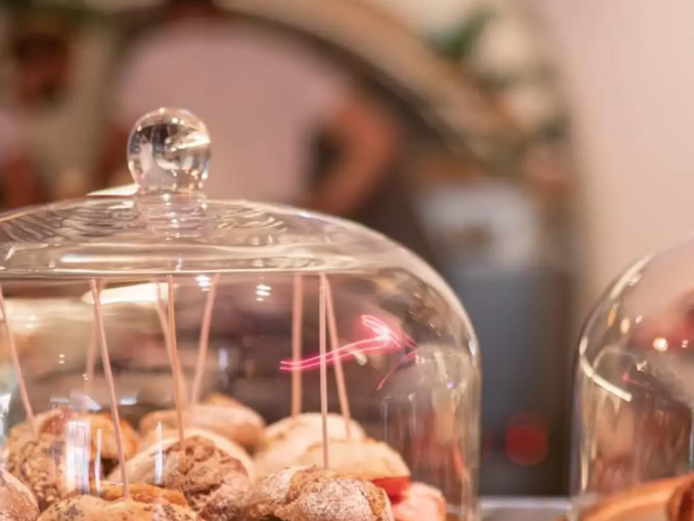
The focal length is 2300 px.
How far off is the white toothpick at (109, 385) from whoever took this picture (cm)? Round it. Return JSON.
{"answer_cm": 104}

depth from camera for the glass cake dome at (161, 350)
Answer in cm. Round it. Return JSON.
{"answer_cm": 108}

